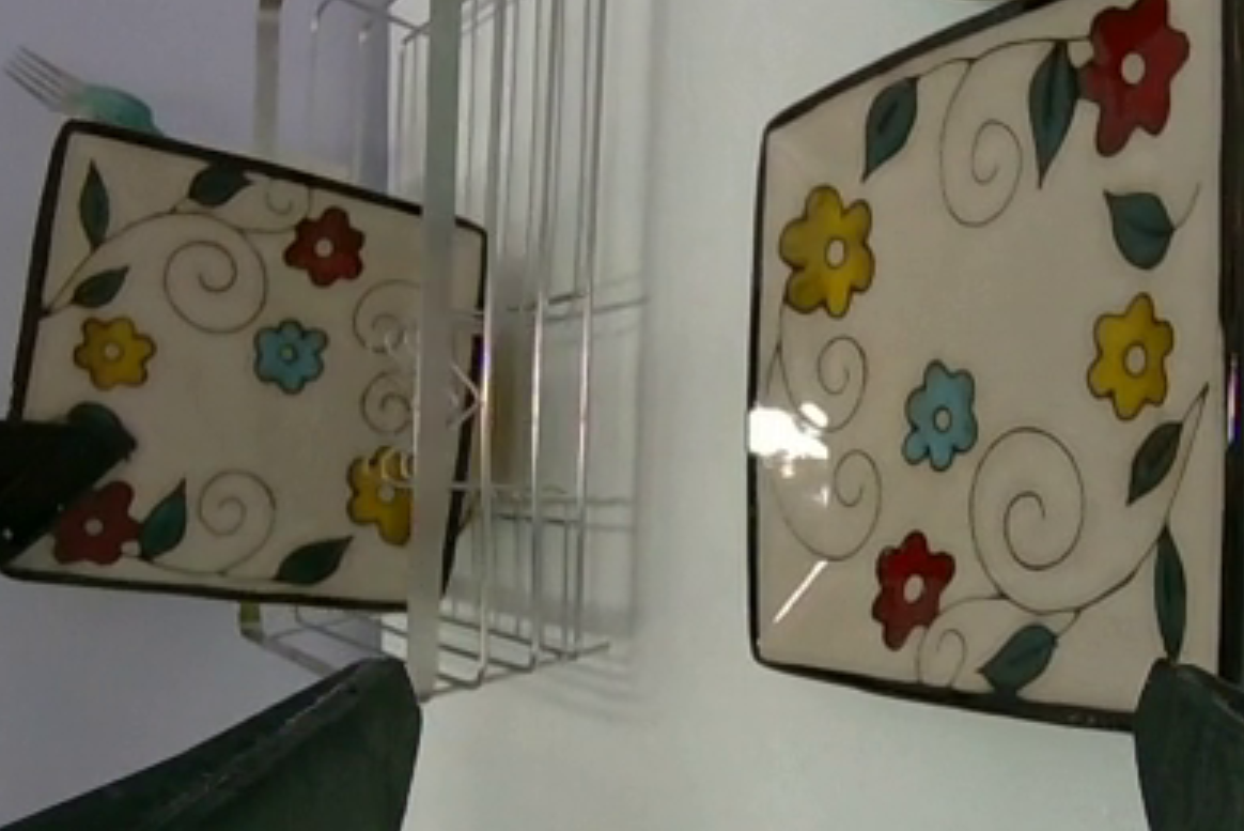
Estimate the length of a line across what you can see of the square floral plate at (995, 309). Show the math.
True size ≈ 20.9 cm
Edges: (992, 706), (998, 10)
Size in the image = √((998 − 992)² + (706 − 10)²) = 696 px
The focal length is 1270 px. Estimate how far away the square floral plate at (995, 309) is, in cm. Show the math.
Depth = focal length × true size ÷ size in the image = 1270 × 20.9 ÷ 696 = 38.1 cm
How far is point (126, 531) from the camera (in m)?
0.595
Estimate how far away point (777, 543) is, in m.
0.469
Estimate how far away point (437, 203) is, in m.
0.525
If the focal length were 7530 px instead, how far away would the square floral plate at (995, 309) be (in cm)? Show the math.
Depth = focal length × true size ÷ size in the image = 7530 × 20.9 ÷ 696 = 226.1 cm
